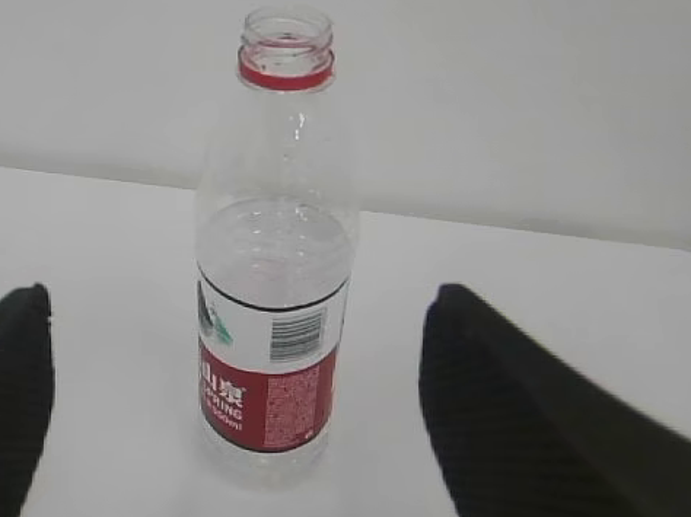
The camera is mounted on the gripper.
How far would the fingers have to move in a straight line to touch the bottle in cm? Format: JSON
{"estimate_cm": 12.9}

